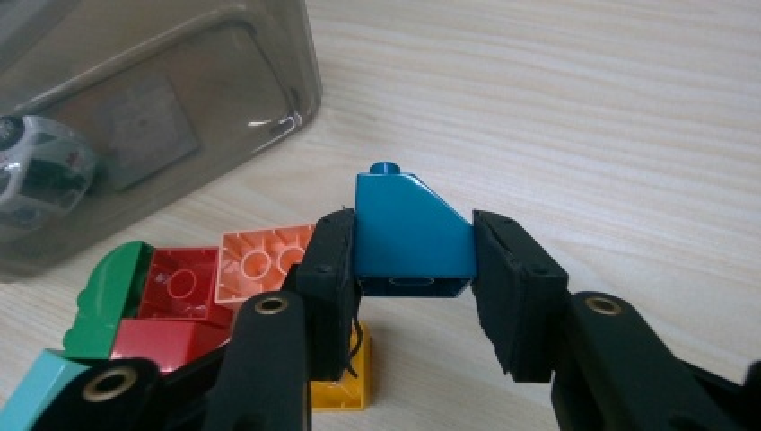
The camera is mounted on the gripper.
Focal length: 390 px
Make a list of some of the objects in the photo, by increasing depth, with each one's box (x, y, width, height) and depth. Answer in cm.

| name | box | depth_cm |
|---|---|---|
| yellow toy block | [311, 323, 61, 88] | 14.3 |
| red toy block | [111, 320, 119, 54] | 14.5 |
| green toy block | [63, 241, 91, 118] | 15.8 |
| red toy block | [215, 224, 99, 85] | 17.0 |
| red toy block | [138, 248, 95, 79] | 17.1 |
| white toy car | [0, 115, 97, 127] | 18.7 |
| clear plastic container | [0, 0, 321, 280] | 23.8 |

